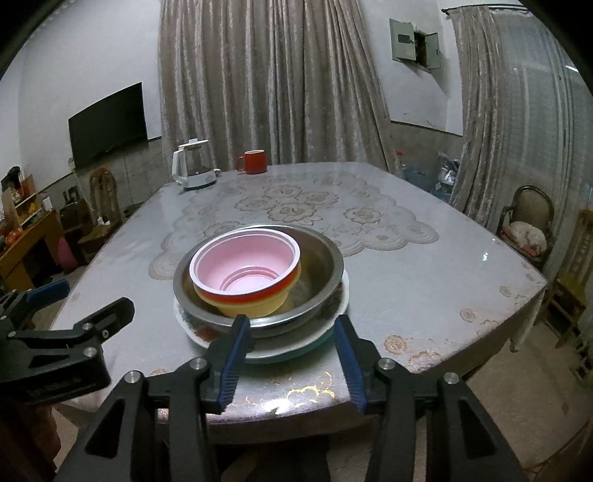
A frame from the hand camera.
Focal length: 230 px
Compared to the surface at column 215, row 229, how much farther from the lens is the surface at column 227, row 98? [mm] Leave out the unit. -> 1047
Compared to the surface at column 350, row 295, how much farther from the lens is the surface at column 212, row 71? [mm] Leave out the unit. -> 1067
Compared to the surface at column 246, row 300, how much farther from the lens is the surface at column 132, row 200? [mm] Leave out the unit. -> 1701
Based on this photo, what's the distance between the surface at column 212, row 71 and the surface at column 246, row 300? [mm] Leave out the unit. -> 2097
